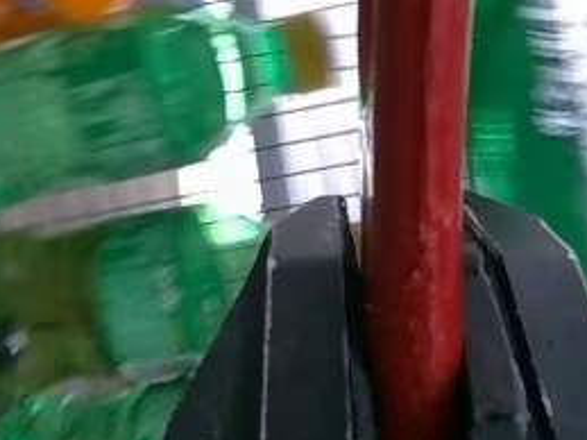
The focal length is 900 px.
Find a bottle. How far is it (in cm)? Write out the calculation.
Location: (130, 298)
Endpoints: (88, 228), (108, 370)
Size in pixels = sqrt((108 - 88)**2 + (370 - 228)**2) = 143 px
Actual size ~ 5.4 cm
Depth = focal length * actual size / size in pixels = 900 * 5.4 / 143 = 34.0 cm
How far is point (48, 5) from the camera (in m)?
0.309
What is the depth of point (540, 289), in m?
0.072
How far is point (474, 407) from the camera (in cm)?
6.2
